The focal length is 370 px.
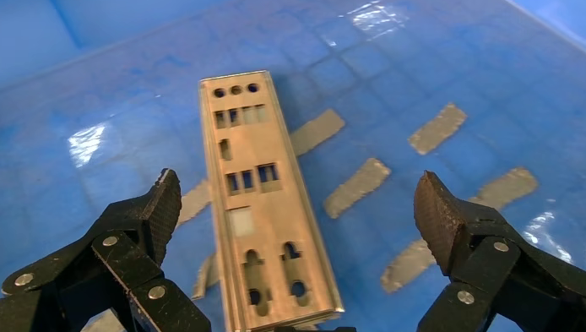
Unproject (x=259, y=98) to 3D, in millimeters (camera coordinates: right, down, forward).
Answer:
(-21, -41, 225)

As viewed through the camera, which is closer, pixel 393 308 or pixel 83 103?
pixel 393 308

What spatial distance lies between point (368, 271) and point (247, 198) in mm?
70

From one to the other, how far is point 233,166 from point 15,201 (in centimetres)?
12.1

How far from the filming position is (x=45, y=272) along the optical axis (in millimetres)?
93

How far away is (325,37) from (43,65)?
19.9 cm

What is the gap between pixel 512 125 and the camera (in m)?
0.233

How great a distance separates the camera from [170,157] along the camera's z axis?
21.1cm

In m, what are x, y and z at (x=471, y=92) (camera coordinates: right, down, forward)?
(0.118, -0.049, 0.247)

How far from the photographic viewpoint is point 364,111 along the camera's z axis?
9.26 inches

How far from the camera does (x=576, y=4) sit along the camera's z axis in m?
0.264

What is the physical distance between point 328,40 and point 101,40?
16.4cm

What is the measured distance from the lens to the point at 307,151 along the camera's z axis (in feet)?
0.715

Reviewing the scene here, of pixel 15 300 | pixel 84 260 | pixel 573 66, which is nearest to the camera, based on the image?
pixel 15 300

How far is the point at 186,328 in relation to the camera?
0.075 meters

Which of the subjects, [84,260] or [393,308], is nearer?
[84,260]

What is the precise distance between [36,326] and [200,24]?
243 millimetres

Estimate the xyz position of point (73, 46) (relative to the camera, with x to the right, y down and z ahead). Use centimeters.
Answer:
(-15.2, -8.3, 24.7)

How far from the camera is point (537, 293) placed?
9.8cm

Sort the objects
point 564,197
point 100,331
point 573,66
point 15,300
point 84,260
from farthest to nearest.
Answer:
1. point 573,66
2. point 564,197
3. point 100,331
4. point 84,260
5. point 15,300

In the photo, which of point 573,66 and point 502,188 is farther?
point 573,66

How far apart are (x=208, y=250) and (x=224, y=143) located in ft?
0.200

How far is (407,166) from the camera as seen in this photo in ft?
0.705
